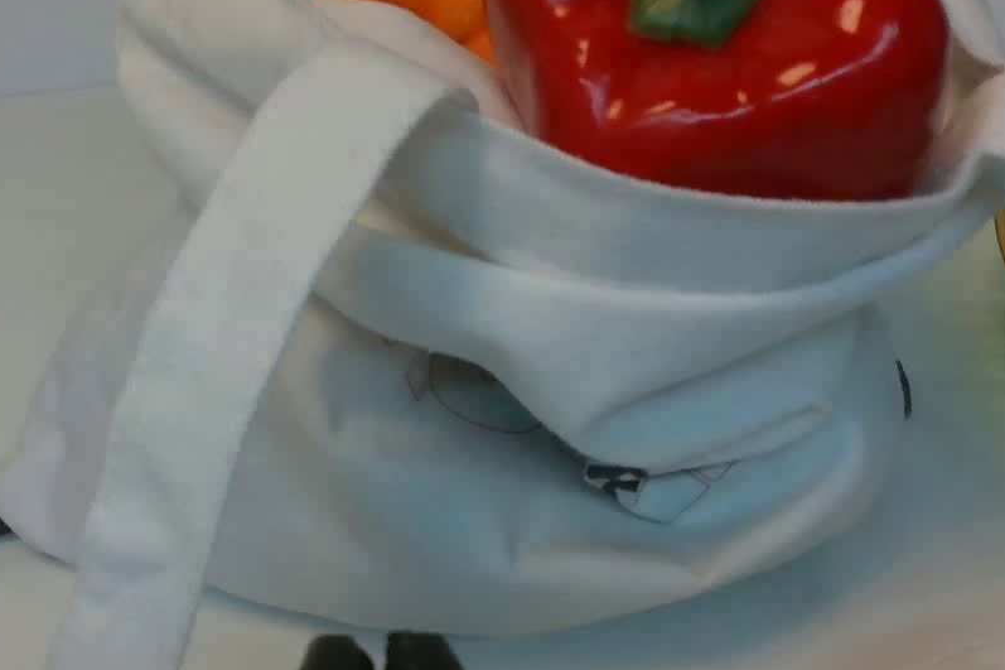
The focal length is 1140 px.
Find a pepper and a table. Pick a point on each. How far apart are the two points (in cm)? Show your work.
Pepper: at (715, 76), depth ≈ 19.2 cm
Table: at (772, 654), depth ≈ 29.1 cm
Offset in the image plane ≈ 12.5 cm
Depth offset = 29.1 - 19.2 = 9.9 cm
Straight-line distance = √(offset in the image plane² + depth offset²) = √(12.5² + 9.9²) = 15.9 cm
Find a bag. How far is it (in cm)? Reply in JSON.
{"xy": [525, 496], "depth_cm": 26.2}
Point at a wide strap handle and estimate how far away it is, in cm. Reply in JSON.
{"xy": [222, 385], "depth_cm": 17.3}
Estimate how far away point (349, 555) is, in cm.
27.7
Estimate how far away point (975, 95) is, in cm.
20.9
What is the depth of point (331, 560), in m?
0.28
